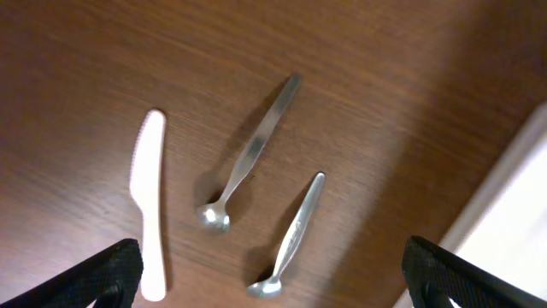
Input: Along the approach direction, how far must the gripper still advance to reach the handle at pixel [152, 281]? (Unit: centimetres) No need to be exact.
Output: 10
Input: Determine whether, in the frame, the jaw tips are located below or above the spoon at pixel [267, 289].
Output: above
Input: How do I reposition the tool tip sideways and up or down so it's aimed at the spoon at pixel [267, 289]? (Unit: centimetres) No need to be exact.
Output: 1 to the left / 13 down
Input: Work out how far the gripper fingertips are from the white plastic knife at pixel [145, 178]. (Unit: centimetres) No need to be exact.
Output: 15
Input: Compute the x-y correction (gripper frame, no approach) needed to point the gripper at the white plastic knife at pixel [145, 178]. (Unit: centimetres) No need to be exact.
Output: 10 to the left / 4 down
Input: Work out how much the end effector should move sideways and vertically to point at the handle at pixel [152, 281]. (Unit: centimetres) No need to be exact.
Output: 11 to the left / 14 down
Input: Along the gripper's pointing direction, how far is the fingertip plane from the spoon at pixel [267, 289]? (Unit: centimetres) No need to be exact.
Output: 9
